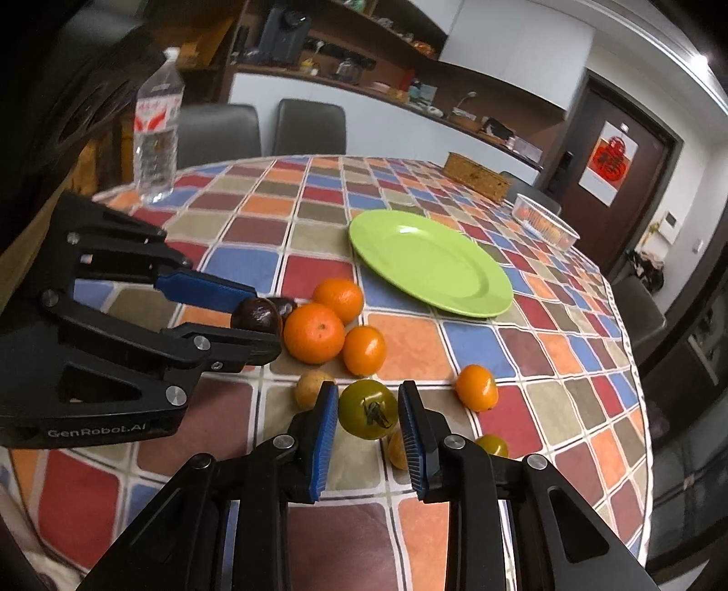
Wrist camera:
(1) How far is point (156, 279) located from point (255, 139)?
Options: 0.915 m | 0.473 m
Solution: 0.915 m
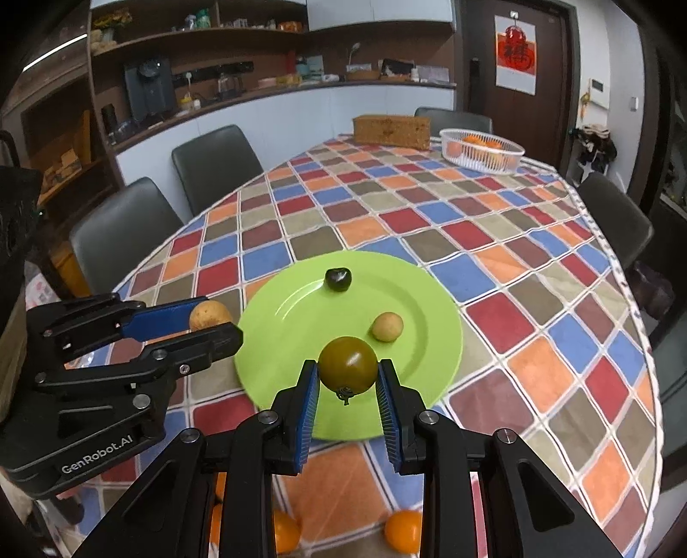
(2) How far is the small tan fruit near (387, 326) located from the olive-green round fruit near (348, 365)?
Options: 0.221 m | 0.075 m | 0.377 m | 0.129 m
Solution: 0.129 m
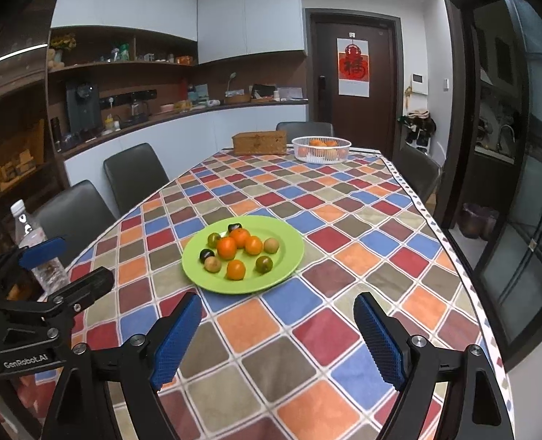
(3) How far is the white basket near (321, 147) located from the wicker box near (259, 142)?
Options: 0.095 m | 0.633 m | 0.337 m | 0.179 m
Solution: 0.337 m
